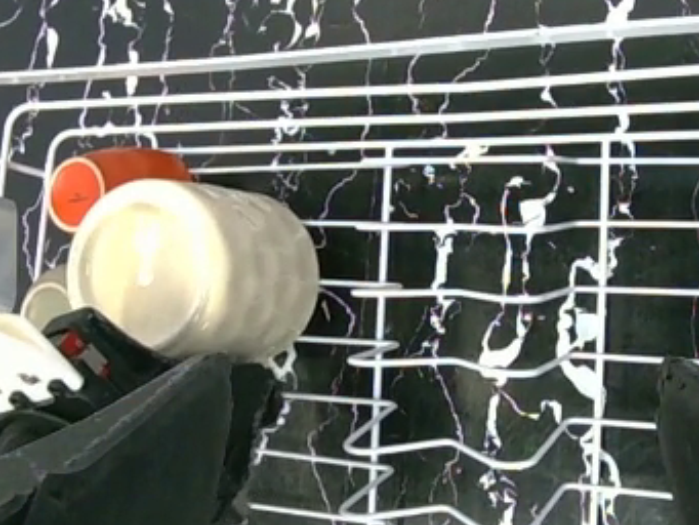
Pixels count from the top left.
the surface at <74, 390> vs the surface at <216, 3> closest ... The surface at <74, 390>
the surface at <46, 66> vs the surface at <659, 195> closest ... The surface at <659, 195>
the surface at <620, 470> vs the surface at <113, 132> closest ... The surface at <620, 470>
